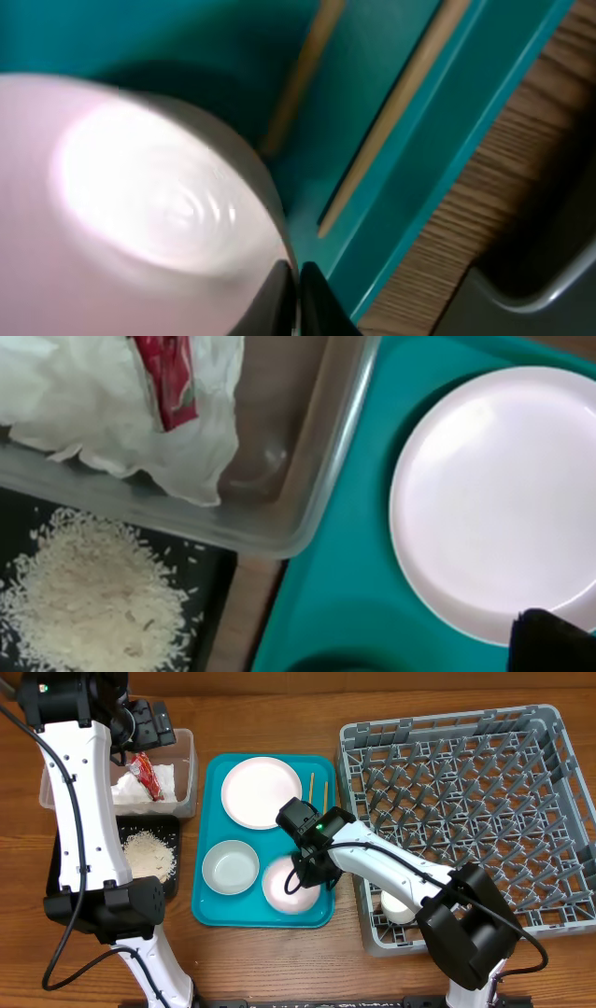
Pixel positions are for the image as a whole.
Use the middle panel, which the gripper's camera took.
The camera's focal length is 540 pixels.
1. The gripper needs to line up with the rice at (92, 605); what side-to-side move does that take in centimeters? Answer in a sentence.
Seen from the wrist camera, the rice at (92, 605) is offset from the fingertips by 11.3 centimetres left.
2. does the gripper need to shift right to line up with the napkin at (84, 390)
No
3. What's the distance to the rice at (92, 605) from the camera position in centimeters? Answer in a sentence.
The distance between the lens and the rice at (92, 605) is 36.5 centimetres.
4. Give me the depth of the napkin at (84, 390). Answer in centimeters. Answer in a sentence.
The napkin at (84, 390) is at a depth of 34.7 centimetres.
